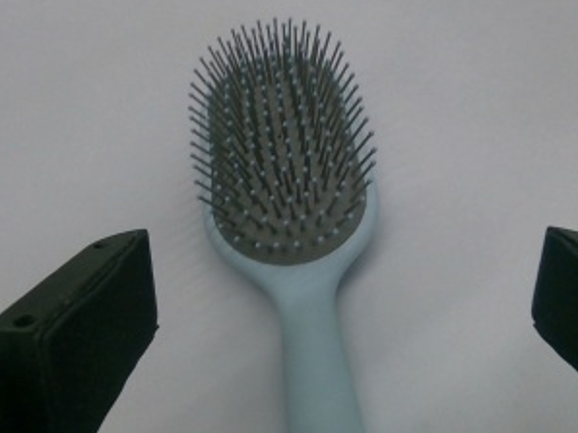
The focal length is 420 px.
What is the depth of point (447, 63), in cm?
21.6
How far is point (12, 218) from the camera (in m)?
0.197
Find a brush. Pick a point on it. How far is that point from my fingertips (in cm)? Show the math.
Where the fingertips would meet: pixel (335, 249), depth: about 11.4 cm
Brush: pixel (282, 156), depth: about 16.7 cm
Ahead = object depth - fingertip depth = 16.7 - 11.4 = 5.3 cm
Right of the fingertips: about -1.6 cm
Down from the fingertips: about -3.3 cm
Distance = sqrt(ahead^2 + right^2 + down^2) = sqrt(5.3^2 + (-1.6)^2 + (-3.3)^2) = 6.4 cm
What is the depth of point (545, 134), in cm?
19.2
